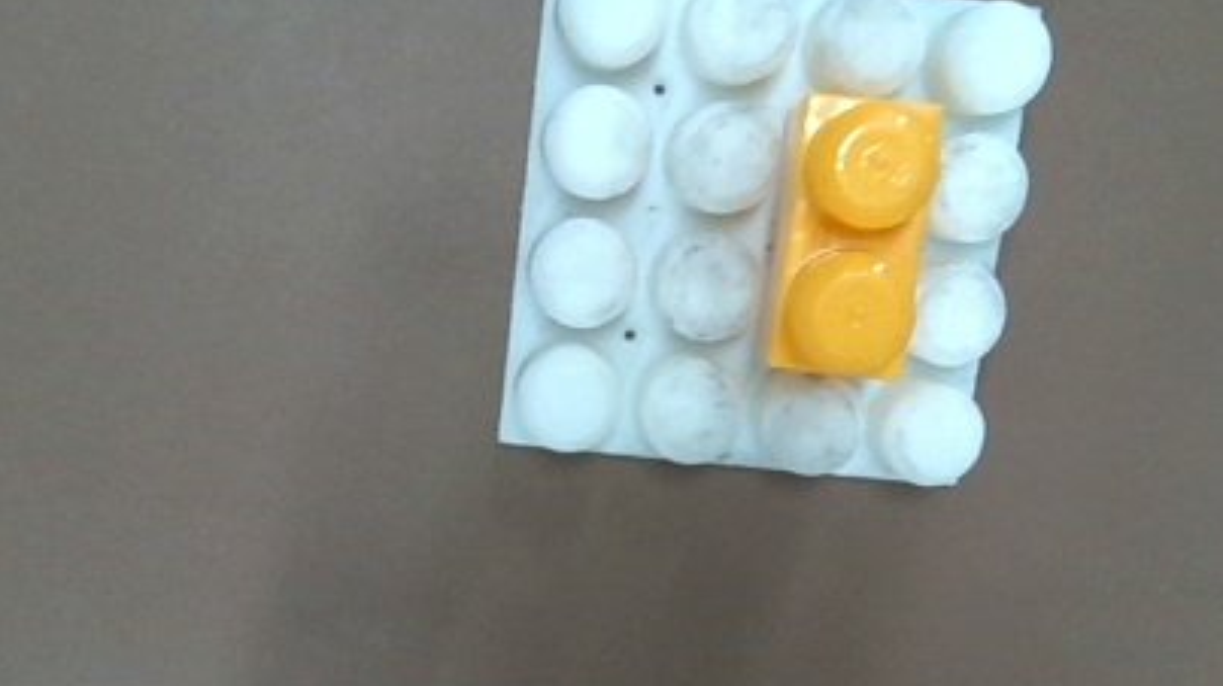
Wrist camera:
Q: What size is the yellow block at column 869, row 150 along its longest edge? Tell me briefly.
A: About 6.0 centimetres.
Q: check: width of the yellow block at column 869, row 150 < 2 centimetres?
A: no
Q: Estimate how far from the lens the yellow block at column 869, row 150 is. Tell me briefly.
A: The yellow block at column 869, row 150 sits about 25.0 centimetres away.
